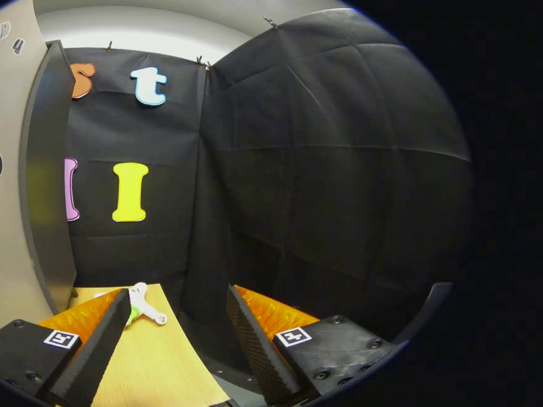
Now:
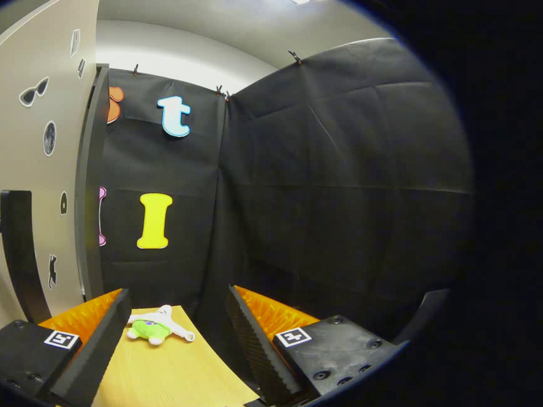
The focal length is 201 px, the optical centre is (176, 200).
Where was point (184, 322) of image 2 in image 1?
[159, 302]
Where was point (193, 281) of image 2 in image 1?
[176, 259]
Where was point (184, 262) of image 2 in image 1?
[166, 237]
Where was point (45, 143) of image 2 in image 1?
out of view
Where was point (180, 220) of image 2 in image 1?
[158, 190]
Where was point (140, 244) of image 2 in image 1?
[115, 217]
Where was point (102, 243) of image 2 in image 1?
[74, 217]
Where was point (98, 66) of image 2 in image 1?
[48, 43]
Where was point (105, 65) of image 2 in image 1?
[56, 41]
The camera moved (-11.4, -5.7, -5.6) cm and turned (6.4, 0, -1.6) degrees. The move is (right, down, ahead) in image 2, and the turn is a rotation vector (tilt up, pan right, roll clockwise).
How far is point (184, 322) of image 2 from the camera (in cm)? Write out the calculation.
Same point in image 1: (159, 302)
Lens distortion: too large to triangulate
Depth by eye ≈ 72.4 cm
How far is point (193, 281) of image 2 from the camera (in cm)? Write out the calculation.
Same point in image 1: (176, 259)
Lens distortion: too large to triangulate
Depth by eye ≈ 118.0 cm
